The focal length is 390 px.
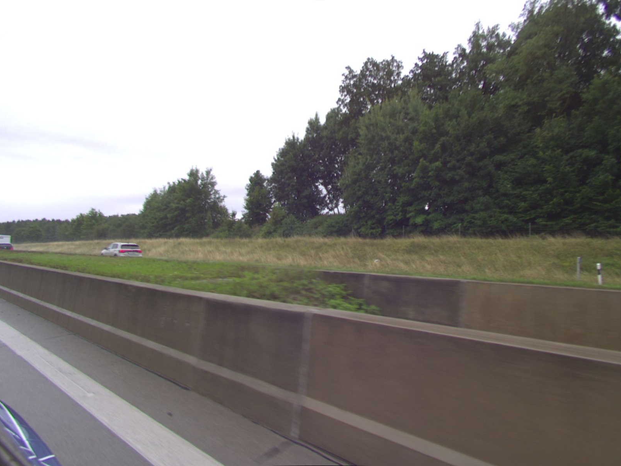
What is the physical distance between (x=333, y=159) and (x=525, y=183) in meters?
31.9

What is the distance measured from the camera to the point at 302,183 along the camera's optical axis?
63273 millimetres

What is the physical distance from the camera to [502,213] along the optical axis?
3542 centimetres

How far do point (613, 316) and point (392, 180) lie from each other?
42.1 m

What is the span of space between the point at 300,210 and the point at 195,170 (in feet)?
82.8

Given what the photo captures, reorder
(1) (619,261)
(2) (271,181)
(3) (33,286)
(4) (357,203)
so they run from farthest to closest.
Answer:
(2) (271,181), (4) (357,203), (1) (619,261), (3) (33,286)

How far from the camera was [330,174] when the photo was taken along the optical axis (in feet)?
209

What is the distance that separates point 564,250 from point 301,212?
138 ft

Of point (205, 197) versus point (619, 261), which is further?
point (205, 197)

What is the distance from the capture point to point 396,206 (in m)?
43.6

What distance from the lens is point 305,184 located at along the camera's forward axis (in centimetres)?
6573

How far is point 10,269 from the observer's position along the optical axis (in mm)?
9902

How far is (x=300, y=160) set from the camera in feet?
214

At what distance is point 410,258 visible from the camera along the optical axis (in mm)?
28744

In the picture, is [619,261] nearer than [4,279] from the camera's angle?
No

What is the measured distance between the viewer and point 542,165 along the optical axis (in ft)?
114

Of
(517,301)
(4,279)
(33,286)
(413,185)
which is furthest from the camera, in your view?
(413,185)

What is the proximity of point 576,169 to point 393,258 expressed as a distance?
17202 mm

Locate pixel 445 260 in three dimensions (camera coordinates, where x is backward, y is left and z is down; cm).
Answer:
(-2661, -937, 186)

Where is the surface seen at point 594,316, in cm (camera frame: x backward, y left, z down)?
(-398, -298, 85)

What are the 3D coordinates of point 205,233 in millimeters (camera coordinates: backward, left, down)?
(-75421, 20279, 7)

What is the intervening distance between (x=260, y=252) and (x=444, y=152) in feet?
72.0

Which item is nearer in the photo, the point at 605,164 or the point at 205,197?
the point at 605,164
